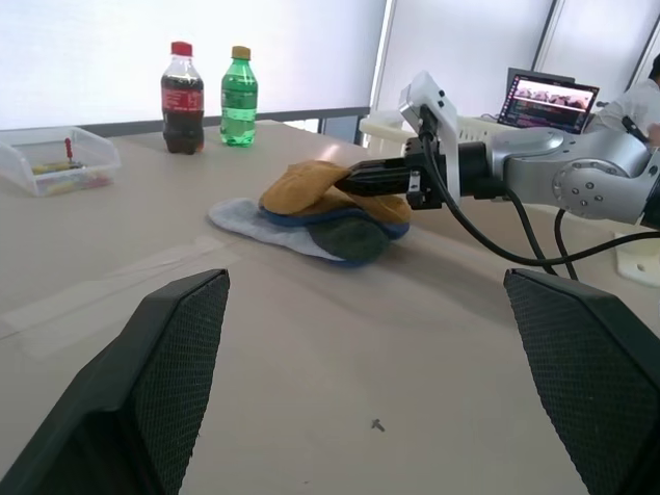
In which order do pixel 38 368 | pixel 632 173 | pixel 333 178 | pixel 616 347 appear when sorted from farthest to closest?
pixel 333 178, pixel 632 173, pixel 38 368, pixel 616 347

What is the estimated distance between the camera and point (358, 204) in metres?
0.412

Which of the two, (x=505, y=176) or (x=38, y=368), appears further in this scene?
(x=505, y=176)

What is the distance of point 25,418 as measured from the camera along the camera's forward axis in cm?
20.3

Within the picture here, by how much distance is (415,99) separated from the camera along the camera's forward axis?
12.24 inches

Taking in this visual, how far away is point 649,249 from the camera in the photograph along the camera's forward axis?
0.499m

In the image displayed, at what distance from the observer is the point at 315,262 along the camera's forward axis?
0.381m

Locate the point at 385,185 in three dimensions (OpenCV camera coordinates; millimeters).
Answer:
(51, -58, 380)

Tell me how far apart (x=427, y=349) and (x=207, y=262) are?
19.9 centimetres

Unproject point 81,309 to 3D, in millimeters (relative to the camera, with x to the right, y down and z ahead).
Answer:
(-174, 43, 284)

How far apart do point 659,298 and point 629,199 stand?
0.178 meters

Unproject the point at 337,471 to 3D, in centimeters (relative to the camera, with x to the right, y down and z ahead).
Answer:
(0.3, 10.8, 19.5)

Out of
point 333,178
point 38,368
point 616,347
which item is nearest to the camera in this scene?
point 616,347

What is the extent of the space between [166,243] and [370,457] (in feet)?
0.888

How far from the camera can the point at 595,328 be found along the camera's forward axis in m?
0.069

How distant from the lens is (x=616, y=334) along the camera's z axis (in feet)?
0.215

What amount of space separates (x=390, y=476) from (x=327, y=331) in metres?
0.114

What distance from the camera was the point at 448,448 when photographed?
0.214 metres

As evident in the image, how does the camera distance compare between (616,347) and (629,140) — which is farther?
(629,140)

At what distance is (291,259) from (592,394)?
323 mm

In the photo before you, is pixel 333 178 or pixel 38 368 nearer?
pixel 38 368

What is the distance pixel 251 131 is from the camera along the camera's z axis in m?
0.722

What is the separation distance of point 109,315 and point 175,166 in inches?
14.01
